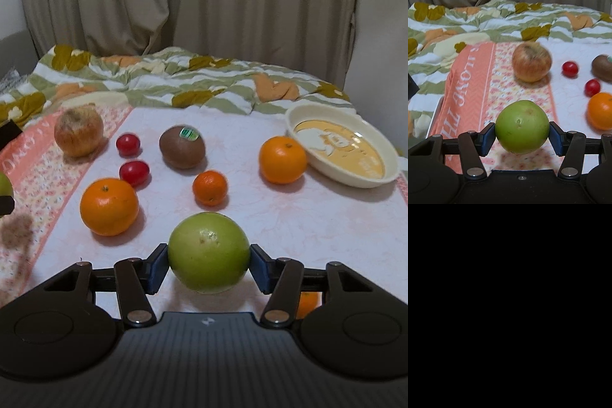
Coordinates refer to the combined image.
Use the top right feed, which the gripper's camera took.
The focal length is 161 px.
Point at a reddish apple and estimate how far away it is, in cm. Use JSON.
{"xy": [531, 61], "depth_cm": 25.3}
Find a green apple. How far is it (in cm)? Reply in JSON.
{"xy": [522, 127], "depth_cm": 12.6}
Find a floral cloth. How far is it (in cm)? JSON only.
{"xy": [501, 77], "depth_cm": 30.6}
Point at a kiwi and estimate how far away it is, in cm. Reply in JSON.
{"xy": [605, 67], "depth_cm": 27.9}
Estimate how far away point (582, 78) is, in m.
0.304
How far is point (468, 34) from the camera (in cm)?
74.8
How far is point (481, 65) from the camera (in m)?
0.330
